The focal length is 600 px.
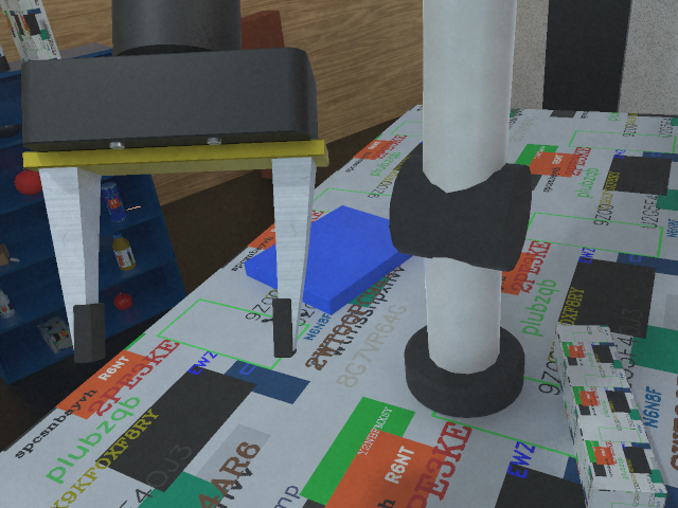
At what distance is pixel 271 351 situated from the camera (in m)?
0.651

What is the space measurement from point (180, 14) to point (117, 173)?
66mm

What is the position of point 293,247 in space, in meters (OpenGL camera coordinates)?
(-0.016, 0.002, -0.214)

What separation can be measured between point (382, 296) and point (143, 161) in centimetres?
52.5

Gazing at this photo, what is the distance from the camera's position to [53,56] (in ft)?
5.770

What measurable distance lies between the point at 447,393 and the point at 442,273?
0.112 metres

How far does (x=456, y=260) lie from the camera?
479 mm

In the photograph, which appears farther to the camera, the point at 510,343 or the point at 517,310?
the point at 517,310

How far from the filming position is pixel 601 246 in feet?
2.486

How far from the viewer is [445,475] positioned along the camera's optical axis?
0.488m

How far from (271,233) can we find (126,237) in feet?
5.072

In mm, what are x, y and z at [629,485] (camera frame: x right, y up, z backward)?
(205, -163, -420)

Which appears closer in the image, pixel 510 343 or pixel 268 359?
pixel 510 343

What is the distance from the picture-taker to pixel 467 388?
20.51 inches

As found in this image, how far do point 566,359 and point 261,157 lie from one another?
42.0 centimetres

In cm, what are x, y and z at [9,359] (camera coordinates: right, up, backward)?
(-116.3, -37.1, -210.0)

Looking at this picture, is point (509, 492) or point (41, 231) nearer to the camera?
point (509, 492)

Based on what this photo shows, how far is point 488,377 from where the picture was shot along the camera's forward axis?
0.530 m

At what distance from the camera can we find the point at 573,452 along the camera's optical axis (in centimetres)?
49.3

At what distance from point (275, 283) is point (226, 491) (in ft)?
0.978

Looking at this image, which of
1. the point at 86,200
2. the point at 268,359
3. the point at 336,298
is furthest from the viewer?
the point at 336,298

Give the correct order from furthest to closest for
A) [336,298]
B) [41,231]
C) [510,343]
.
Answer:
[41,231]
[336,298]
[510,343]

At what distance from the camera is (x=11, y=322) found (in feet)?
6.422
